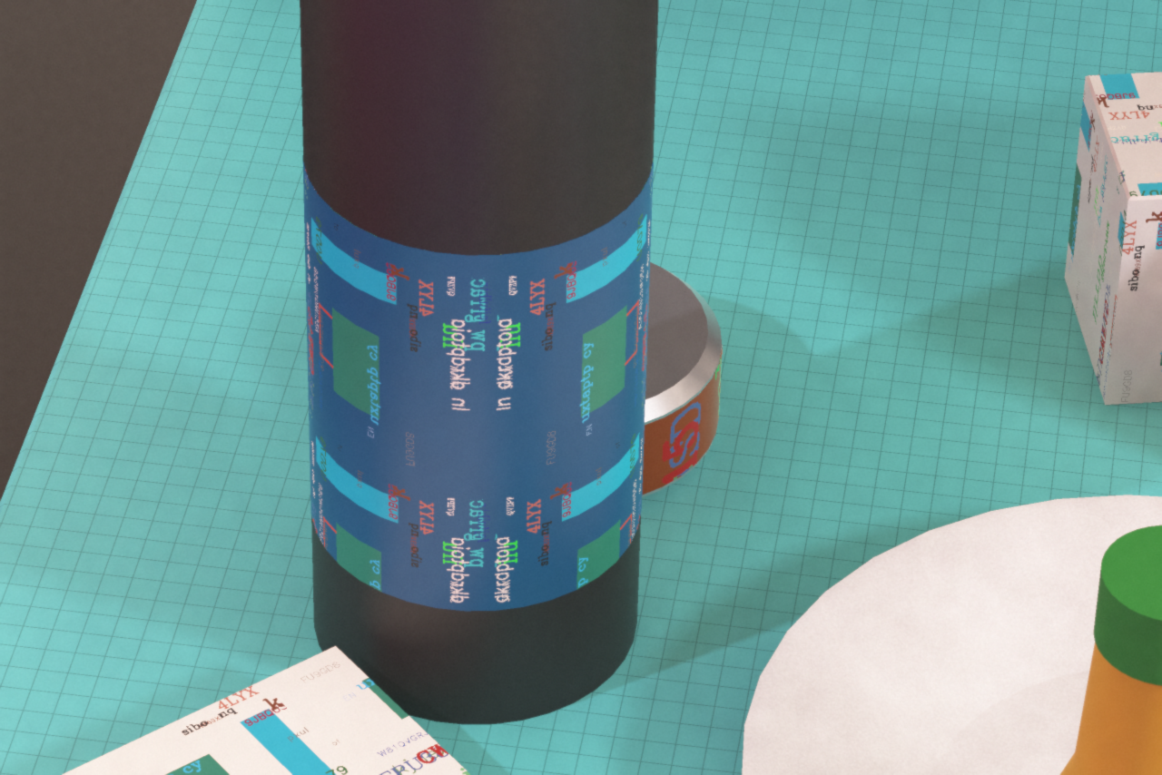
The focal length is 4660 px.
At what distance from the camera does the surface at (293, 373) appear? (Unit: centimetres) Reply in plain English. Looks like 135cm.
How far is the surface at (293, 373) from the surface at (503, 350)? (Unit: centimetres) Reply in plain English. approx 20cm
Depth check: is the surface at (561, 568) in front of the surface at (1059, 48) from the camera's point of view? Answer yes or no. Yes.
What is the depth value of the surface at (432, 622)? (Unit: centimetres) Reply in plain English. Its depth is about 121cm.
